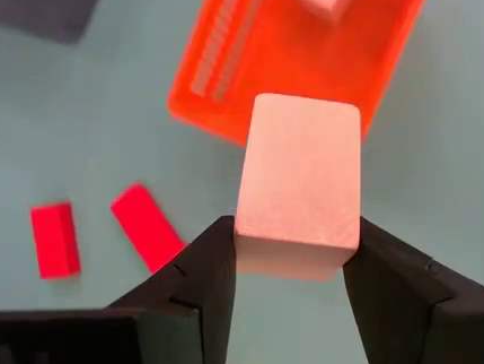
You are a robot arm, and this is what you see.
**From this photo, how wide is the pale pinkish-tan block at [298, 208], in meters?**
around 0.030 meters

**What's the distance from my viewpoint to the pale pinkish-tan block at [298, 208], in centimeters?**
around 9.0 centimeters

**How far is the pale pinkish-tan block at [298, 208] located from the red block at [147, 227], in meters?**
around 0.211 meters

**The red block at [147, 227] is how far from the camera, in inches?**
around 10.9 inches

